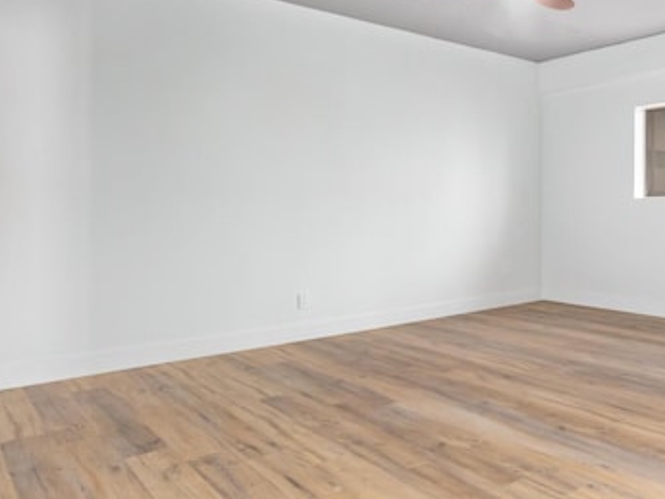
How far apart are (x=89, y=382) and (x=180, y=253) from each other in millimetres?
942

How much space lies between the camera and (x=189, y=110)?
4217 millimetres

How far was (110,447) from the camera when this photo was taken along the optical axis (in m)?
2.82

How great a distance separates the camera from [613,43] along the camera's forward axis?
17.0ft

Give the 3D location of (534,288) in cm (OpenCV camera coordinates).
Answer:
(224, 43, 627)

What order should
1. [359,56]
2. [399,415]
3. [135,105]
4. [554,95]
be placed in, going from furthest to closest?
[554,95] > [359,56] > [135,105] > [399,415]

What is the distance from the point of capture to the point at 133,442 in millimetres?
2865

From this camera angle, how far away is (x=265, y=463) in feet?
8.31

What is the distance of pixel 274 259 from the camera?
15.2 ft

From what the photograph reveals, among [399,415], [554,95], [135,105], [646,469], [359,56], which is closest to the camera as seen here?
[646,469]

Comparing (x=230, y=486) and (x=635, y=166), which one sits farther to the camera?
(x=635, y=166)

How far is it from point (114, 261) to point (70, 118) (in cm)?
92

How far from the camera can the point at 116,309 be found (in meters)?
4.10

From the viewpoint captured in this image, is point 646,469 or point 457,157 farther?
point 457,157

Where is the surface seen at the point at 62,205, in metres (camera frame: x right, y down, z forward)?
(-1.59, -0.29, 3.90)

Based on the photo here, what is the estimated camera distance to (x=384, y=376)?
367 cm

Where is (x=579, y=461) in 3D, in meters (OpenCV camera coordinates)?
(1.00, 0.85, 2.31)

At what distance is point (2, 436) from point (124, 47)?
2352 millimetres

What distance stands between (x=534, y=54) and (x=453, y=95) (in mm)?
1135

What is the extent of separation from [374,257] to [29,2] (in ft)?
9.71

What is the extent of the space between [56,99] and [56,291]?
1162mm

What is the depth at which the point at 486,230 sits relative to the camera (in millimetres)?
5827

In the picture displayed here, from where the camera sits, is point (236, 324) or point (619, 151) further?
point (619, 151)
